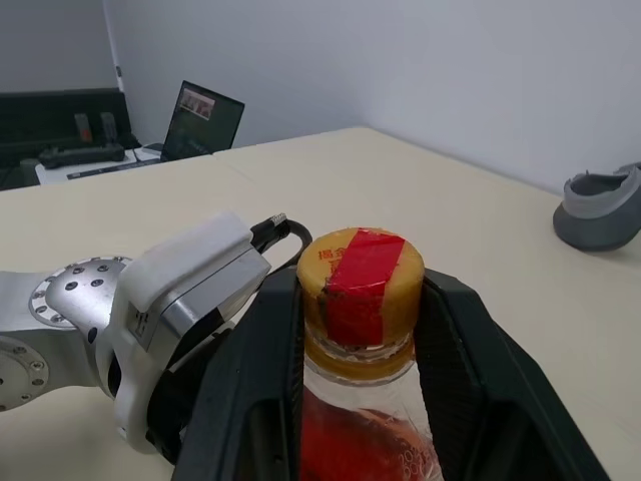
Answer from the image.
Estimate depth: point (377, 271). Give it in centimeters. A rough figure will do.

8 cm

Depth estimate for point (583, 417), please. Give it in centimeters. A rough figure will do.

26 cm

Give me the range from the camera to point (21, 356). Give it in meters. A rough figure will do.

0.18 m

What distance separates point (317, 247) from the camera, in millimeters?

92 mm

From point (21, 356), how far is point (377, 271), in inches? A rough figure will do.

7 in

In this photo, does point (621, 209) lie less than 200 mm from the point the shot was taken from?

no

